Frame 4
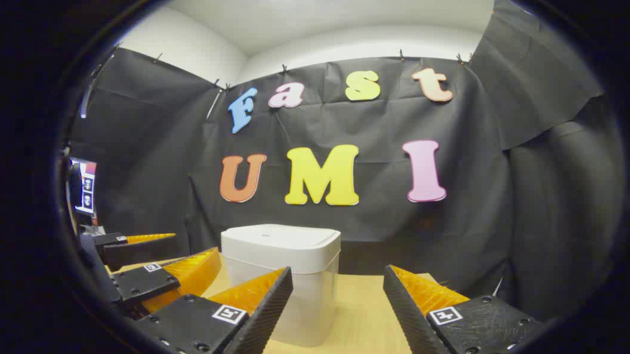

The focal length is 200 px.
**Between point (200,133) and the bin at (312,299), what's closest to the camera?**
bin at (312,299)

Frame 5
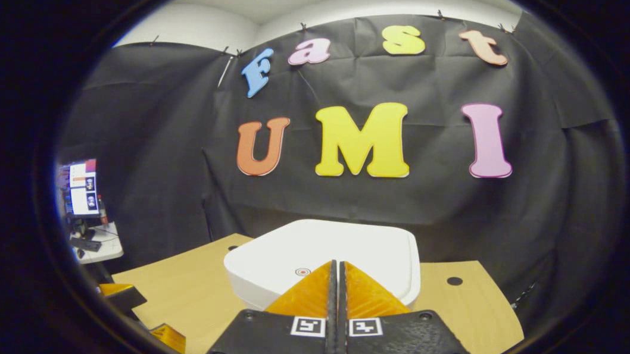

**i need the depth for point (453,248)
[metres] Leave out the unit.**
0.490

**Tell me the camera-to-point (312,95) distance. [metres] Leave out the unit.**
0.760

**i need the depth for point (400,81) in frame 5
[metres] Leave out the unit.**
0.587

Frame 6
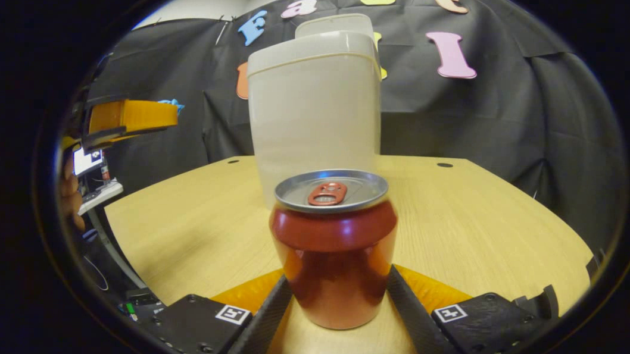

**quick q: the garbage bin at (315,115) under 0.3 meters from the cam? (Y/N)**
Y

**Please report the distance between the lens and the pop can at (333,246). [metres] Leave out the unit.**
0.070

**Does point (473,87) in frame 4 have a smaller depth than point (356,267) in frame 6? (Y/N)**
N

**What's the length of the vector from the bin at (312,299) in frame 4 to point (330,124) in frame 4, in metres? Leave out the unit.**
0.866

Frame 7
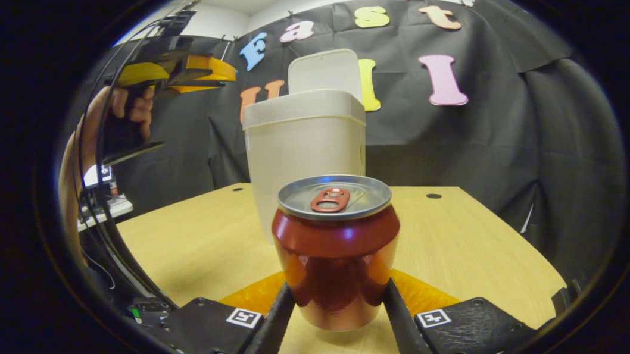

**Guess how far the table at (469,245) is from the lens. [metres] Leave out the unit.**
0.235

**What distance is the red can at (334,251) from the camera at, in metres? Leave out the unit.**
0.071

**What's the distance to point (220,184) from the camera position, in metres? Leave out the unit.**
1.157

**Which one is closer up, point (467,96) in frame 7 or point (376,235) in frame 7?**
point (376,235) in frame 7

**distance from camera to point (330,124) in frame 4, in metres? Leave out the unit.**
0.931

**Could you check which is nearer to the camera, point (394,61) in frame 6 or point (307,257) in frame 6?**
point (307,257) in frame 6

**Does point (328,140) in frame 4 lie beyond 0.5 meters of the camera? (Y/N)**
Y

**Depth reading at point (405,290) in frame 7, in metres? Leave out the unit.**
0.087

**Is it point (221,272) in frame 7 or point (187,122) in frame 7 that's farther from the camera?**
point (187,122) in frame 7

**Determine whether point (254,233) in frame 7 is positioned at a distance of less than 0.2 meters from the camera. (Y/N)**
N

